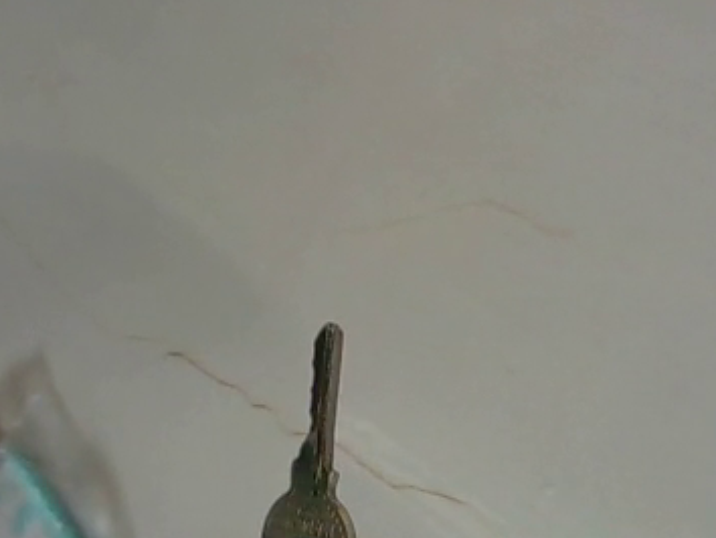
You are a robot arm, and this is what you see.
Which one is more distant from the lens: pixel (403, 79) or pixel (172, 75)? pixel (172, 75)
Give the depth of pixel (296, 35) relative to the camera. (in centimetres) 21.4
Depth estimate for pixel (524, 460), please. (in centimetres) 16.6
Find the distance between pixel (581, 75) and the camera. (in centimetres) 17.1
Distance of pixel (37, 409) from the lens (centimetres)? 25.2
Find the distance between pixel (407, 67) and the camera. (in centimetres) 19.4
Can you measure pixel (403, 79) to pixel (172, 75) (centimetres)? 8.0
